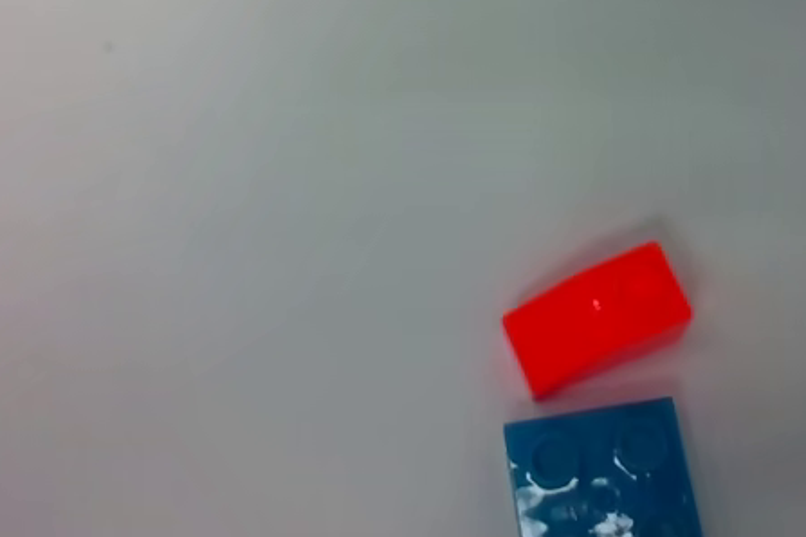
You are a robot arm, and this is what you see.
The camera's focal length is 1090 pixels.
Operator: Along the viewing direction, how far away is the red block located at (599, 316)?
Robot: Approximately 192 millimeters.
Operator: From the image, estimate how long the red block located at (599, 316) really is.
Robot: Approximately 32 millimeters.
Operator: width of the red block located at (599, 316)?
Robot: Approximately 18 millimeters.
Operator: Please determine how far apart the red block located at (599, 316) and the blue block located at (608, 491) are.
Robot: Approximately 30 millimeters.
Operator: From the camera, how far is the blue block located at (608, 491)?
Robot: Approximately 187 millimeters.
